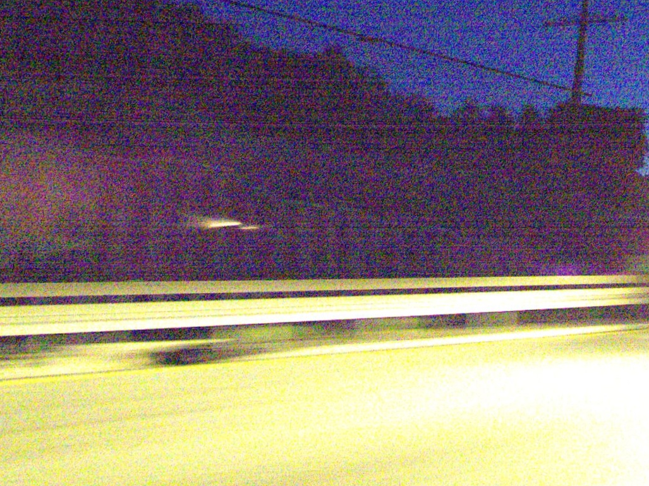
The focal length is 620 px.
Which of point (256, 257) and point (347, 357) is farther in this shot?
point (256, 257)

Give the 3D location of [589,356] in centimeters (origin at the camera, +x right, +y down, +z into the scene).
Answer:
(354, 147, 788)

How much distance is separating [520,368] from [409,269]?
5390cm

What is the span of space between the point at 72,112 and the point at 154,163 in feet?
56.2

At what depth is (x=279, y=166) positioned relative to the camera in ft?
246

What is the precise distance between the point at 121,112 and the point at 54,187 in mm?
16971

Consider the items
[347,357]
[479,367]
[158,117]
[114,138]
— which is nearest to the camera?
[479,367]

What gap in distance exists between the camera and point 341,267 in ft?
190

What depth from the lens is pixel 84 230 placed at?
160 feet

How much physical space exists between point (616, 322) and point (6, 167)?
46.1 m

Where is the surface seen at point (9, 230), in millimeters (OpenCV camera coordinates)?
(-21506, -859, 47548)

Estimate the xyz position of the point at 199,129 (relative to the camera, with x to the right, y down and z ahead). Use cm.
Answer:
(-1270, -1144, 6813)

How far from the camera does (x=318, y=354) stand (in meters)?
8.31

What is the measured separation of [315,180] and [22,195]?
33.8 metres

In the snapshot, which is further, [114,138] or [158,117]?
[158,117]

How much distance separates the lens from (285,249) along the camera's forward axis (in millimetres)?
55682

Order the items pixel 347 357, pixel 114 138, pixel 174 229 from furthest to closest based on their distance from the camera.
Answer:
pixel 114 138 > pixel 174 229 > pixel 347 357

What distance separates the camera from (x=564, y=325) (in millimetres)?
10449

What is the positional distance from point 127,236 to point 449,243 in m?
30.5

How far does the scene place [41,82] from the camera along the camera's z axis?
213ft

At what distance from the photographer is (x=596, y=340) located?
926 cm

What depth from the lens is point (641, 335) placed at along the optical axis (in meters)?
9.78

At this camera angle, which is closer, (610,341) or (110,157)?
(610,341)
